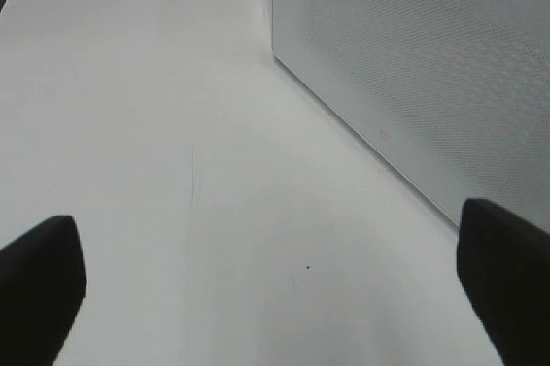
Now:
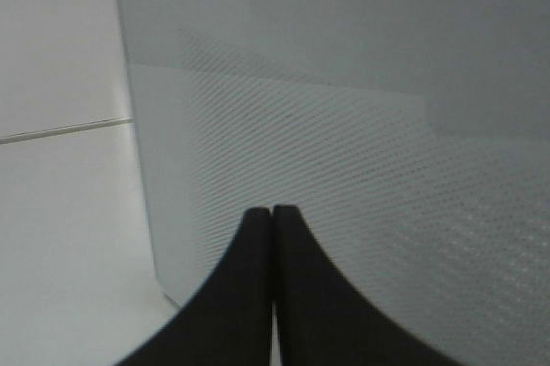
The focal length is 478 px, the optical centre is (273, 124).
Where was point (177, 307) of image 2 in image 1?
[283, 68]
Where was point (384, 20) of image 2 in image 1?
out of view
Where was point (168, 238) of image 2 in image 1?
[281, 21]
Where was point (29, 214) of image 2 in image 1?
[193, 8]
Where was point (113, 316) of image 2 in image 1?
[243, 67]
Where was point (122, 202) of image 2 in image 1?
[250, 9]
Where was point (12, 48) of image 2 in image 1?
out of view
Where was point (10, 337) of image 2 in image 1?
[188, 68]
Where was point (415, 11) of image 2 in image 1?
out of view
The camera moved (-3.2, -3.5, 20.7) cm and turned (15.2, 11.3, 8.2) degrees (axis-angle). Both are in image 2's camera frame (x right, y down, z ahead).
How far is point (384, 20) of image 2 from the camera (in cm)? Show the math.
Match in image 1: out of view, so can't triangulate
Depth ≈ 13.5 cm
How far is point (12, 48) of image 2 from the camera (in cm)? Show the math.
Match in image 1: out of view, so can't triangulate
Depth ≈ 65.1 cm
